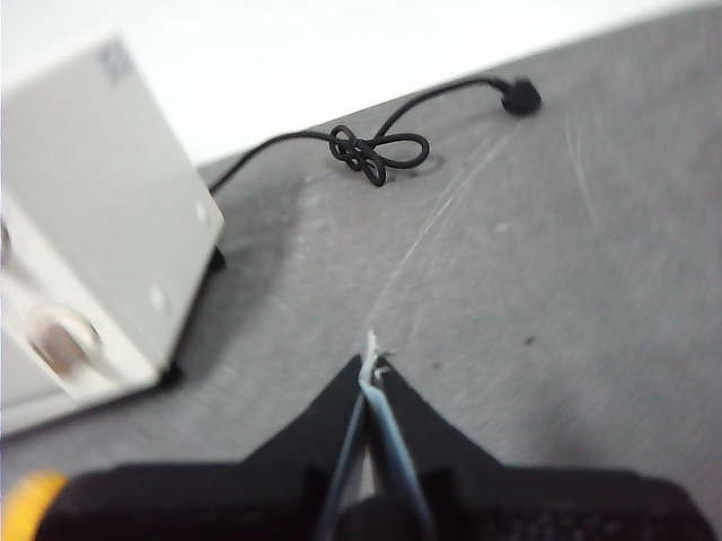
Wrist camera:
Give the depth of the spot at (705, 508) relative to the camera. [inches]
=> 7.5 inches
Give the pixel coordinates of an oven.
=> (103, 203)
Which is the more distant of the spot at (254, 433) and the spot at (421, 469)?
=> The spot at (254, 433)
